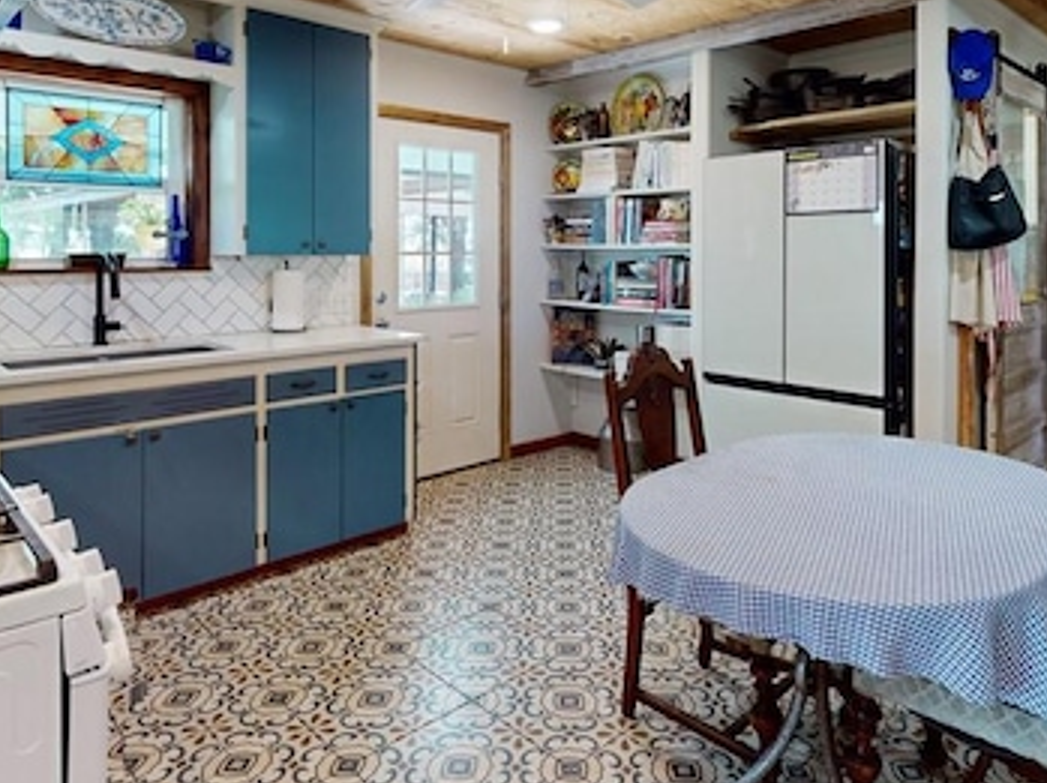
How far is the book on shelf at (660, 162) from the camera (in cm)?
447.3
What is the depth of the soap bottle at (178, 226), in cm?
351.5
